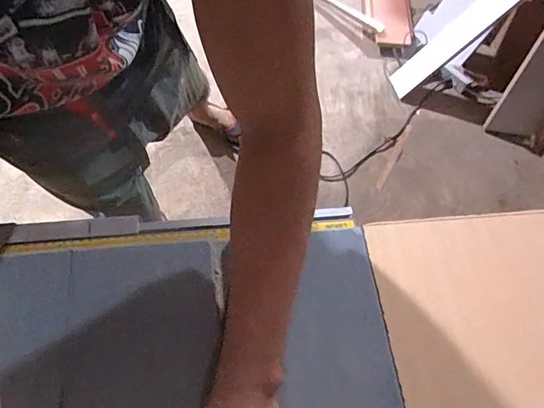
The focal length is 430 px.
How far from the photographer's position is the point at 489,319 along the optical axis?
1.501 ft

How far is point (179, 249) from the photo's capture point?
1.556 ft

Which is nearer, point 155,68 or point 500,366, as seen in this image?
point 500,366

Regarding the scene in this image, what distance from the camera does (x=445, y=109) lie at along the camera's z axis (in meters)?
1.53

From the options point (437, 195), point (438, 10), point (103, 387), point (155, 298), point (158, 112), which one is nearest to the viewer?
point (103, 387)

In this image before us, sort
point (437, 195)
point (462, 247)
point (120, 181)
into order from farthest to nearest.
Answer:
point (437, 195) → point (120, 181) → point (462, 247)

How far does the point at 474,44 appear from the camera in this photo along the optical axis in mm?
1443

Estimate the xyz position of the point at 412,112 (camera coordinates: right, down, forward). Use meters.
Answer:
(0.476, -0.311, 1.511)

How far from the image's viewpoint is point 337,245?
19.22 inches

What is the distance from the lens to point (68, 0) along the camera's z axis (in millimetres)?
233

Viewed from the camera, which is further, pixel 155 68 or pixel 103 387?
pixel 155 68

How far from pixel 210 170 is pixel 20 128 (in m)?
0.79

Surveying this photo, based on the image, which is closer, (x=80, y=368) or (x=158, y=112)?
(x=80, y=368)

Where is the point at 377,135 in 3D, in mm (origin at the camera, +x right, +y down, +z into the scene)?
(353, -228, 1484)

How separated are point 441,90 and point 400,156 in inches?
12.29

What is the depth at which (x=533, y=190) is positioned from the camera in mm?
1421

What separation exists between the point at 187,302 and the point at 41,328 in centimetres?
14.8

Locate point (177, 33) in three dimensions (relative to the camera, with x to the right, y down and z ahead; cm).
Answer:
(-16.1, -28.6, 73.0)

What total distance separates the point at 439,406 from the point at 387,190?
1032 millimetres

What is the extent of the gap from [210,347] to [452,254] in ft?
0.95

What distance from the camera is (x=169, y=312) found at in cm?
44.1

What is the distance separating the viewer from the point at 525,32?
145.4 centimetres

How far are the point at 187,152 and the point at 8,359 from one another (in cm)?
101.7
